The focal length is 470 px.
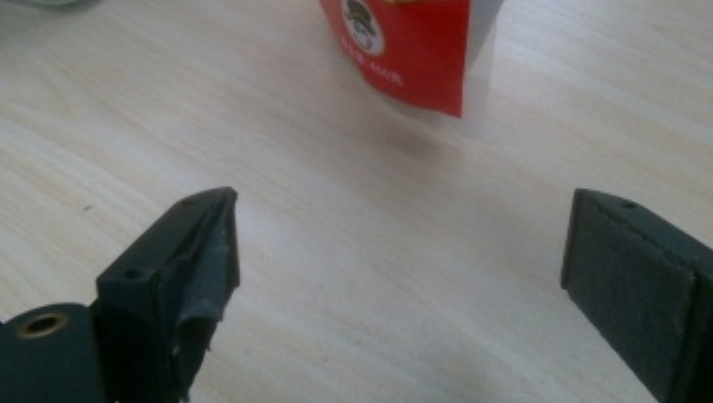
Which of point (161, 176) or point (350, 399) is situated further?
point (161, 176)

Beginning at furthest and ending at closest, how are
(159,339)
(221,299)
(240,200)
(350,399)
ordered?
(240,200), (350,399), (221,299), (159,339)

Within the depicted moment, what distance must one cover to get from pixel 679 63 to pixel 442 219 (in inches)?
5.69

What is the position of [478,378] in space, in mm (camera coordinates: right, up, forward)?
(35, -51, 137)

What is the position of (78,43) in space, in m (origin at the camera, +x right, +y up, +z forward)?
(-0.122, 0.069, 0.200)

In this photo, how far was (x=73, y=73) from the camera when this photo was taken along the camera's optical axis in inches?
7.50

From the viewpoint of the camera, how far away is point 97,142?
6.83 inches

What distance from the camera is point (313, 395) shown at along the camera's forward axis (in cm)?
13.3

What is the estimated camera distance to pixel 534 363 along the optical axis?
0.139 metres

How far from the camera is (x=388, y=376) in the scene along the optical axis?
0.136m

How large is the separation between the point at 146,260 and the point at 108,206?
0.109 metres

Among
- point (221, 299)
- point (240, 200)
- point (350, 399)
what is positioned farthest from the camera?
point (240, 200)

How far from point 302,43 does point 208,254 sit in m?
0.149

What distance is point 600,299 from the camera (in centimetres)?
8.7

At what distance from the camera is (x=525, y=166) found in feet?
0.576

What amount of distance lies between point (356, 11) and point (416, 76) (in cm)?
3.0

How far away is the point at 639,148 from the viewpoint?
0.182 meters

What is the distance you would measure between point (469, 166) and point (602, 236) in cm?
9.1

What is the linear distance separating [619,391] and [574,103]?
0.369ft

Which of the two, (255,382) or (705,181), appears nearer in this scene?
(255,382)

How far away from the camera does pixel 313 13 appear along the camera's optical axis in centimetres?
21.6

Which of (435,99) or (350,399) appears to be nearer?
(350,399)

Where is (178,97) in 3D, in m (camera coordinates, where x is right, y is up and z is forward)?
(-0.072, 0.042, 0.186)
